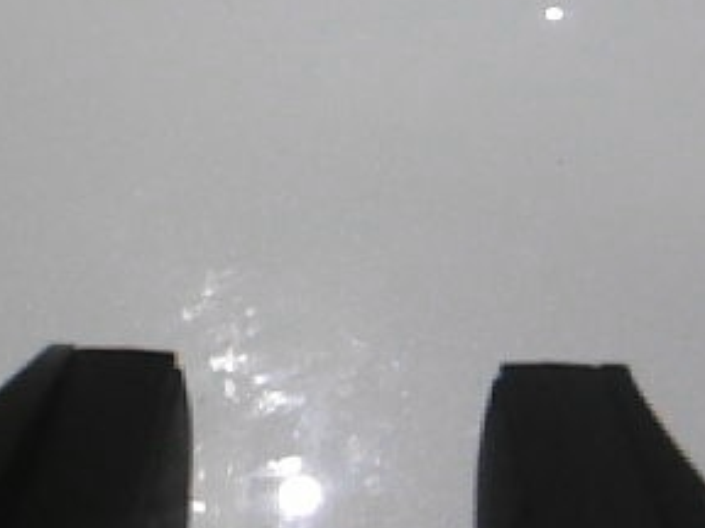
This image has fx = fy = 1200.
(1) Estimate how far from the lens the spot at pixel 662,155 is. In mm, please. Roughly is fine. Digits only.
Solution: 502
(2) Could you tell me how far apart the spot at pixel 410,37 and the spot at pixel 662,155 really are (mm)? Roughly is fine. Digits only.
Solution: 129
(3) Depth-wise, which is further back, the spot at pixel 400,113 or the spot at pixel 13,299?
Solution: spot at pixel 400,113
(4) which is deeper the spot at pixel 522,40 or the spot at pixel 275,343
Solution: spot at pixel 522,40
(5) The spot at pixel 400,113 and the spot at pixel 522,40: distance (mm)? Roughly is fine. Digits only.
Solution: 77
